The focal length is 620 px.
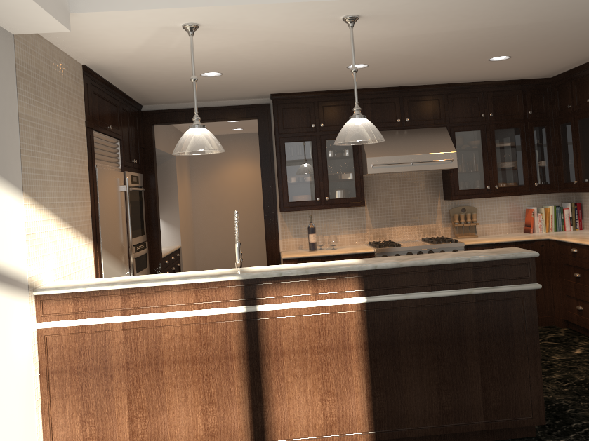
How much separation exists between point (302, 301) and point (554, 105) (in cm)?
445

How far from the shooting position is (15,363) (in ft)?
10.5

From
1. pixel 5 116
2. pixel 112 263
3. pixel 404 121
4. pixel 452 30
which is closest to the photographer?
pixel 5 116

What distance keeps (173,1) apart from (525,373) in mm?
2910

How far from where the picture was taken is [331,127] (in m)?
6.51

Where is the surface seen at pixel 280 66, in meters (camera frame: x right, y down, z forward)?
(-0.12, -1.29, 5.12)

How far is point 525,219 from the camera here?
6899 millimetres

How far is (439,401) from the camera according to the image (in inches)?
142

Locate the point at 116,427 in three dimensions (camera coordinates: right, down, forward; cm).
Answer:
(-99, 114, 353)

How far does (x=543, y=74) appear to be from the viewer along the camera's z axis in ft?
20.8

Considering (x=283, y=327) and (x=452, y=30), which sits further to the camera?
(x=452, y=30)

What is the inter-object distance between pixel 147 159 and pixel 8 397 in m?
3.95

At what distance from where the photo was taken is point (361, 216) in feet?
22.5

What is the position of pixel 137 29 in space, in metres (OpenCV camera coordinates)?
(-0.96, -1.17, 3.73)

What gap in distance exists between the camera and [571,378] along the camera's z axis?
468 centimetres

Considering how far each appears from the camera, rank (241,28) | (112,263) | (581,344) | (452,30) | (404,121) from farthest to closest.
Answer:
(404,121) > (581,344) > (112,263) > (452,30) > (241,28)

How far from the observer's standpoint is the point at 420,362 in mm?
3590

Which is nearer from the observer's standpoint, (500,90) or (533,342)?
(533,342)

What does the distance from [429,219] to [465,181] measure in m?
0.60

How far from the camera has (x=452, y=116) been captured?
6.56 metres

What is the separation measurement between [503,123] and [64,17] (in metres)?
4.81

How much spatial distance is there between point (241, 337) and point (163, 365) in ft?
1.51
